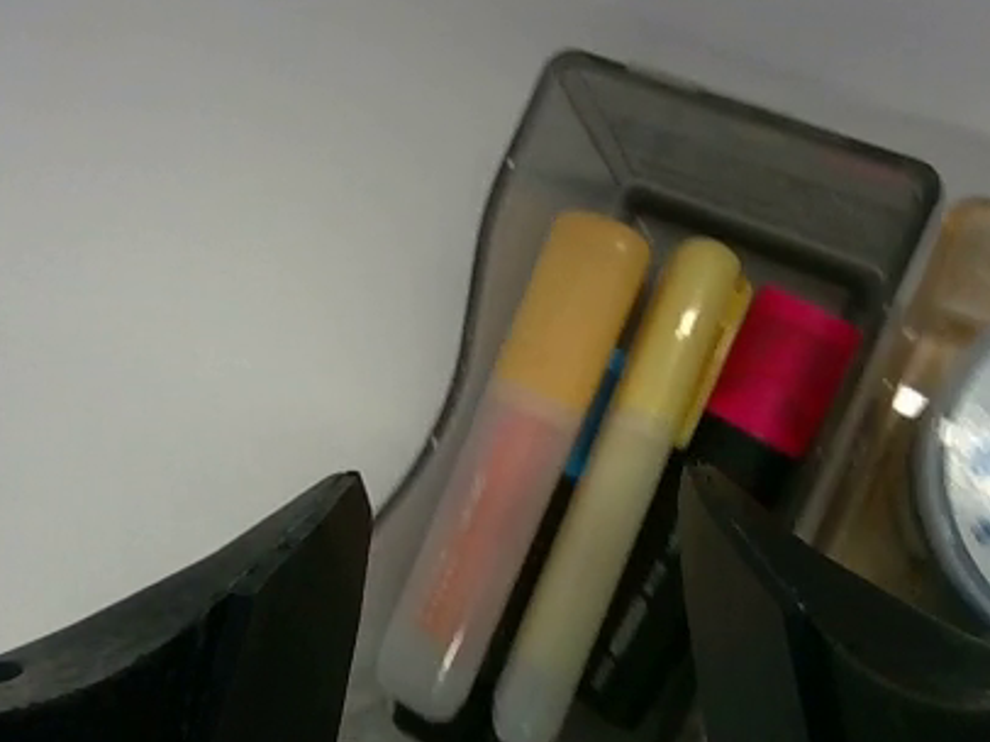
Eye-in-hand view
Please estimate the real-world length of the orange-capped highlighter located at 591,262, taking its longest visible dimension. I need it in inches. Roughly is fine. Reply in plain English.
A ruler laid along the orange-capped highlighter located at 591,262 would read about 5in.
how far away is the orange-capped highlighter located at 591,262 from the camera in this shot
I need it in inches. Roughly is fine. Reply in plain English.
In this image, the depth of the orange-capped highlighter located at 591,262 is roughly 8in.
